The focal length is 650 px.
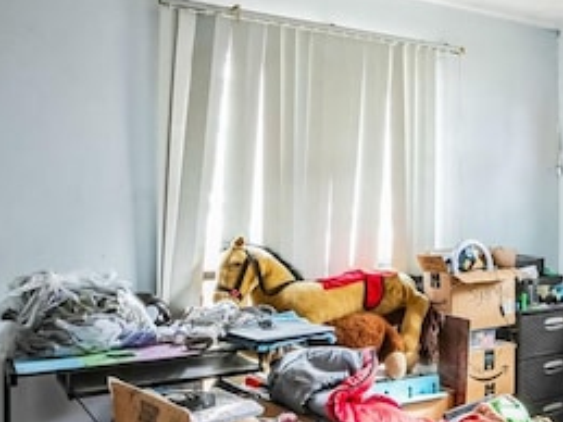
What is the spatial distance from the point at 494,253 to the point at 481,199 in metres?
0.54

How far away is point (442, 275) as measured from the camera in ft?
10.2

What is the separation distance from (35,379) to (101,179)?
820 millimetres

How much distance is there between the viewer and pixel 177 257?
9.51 ft

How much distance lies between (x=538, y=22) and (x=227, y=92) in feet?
6.98

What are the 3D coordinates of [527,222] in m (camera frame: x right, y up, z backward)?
(1.54, -0.08, -3.85)

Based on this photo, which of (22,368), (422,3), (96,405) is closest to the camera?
(22,368)

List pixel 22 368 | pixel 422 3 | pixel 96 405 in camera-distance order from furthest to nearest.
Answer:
pixel 422 3 → pixel 96 405 → pixel 22 368

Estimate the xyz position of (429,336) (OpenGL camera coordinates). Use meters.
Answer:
(0.74, -0.61, -3.12)

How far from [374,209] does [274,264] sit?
671mm

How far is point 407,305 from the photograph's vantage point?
3075mm

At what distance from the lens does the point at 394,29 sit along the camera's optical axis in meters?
3.43

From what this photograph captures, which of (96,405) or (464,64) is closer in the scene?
(96,405)

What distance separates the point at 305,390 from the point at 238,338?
14.7 inches

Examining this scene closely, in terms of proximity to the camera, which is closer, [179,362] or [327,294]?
[179,362]

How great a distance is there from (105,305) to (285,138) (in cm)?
116

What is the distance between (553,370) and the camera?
10.8 feet

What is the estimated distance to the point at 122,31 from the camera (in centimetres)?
286

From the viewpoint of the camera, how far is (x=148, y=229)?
2.91 m

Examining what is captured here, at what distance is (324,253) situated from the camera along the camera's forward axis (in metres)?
3.18

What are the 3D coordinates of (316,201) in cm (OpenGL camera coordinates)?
(19, 5, -317)

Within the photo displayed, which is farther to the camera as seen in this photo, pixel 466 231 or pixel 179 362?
pixel 466 231

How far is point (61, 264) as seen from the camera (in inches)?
109
